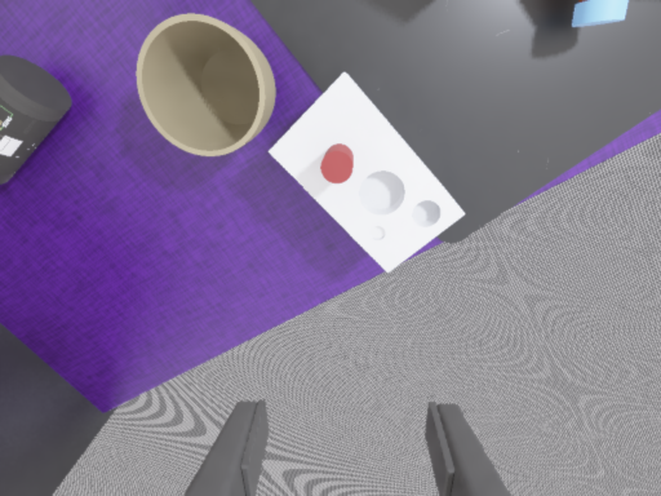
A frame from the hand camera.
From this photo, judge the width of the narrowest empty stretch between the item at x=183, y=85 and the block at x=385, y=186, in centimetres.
1.5cm.
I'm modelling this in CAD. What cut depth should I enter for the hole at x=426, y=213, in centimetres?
1.3cm.
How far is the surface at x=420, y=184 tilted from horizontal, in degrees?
0 deg.
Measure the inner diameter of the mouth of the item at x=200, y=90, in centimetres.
8.0cm.
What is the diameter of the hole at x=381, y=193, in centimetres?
3.4cm.
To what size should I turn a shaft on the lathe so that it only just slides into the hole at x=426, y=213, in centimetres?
2.1cm.
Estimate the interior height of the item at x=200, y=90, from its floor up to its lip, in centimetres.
7.5cm.
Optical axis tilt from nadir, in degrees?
25 deg.
